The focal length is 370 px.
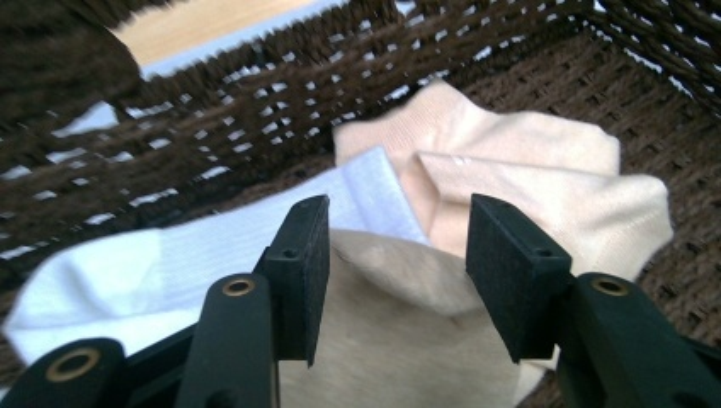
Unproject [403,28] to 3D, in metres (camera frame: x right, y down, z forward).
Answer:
(0.017, -0.071, 0.148)

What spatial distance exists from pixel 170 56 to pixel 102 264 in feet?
0.280

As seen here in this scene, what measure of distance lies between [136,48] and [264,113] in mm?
49

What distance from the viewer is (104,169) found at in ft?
0.424

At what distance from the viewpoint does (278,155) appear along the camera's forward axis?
0.172 meters

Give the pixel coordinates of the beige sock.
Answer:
(408,313)

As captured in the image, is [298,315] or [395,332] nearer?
[298,315]

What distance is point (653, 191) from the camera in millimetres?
135

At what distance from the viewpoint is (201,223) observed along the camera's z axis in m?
0.151

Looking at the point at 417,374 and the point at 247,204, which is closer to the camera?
the point at 417,374

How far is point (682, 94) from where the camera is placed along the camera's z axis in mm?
185

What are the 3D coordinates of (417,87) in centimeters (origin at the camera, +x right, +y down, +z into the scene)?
(2.8, -5.8, 18.3)

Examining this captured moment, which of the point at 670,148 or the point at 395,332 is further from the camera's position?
the point at 670,148

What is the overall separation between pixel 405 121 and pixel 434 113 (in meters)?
0.014

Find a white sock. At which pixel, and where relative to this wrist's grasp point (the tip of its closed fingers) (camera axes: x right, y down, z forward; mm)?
[170, 272], offset (-83, 19, 29)

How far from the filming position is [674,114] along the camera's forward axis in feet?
0.592

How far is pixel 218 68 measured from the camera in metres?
0.125

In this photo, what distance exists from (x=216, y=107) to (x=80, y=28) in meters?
0.044

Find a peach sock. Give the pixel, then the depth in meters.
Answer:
(526,179), 0.144 meters

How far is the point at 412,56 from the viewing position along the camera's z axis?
163 mm
